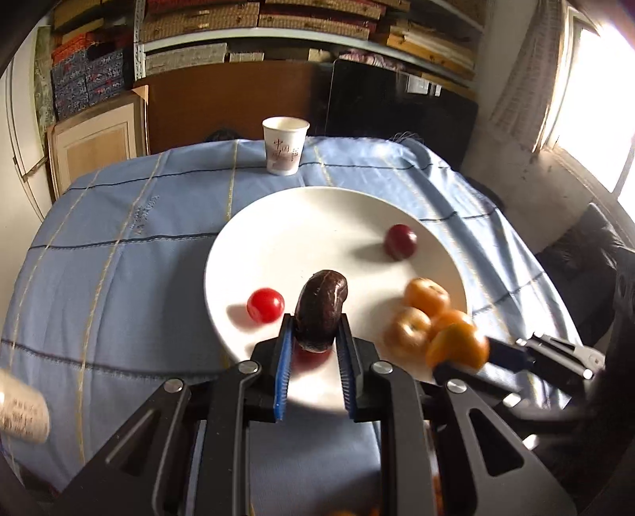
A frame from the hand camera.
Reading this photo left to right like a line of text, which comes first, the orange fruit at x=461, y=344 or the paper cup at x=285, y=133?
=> the paper cup
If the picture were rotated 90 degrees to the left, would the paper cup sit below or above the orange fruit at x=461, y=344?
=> below
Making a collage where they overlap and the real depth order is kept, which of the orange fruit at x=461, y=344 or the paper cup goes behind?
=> the paper cup
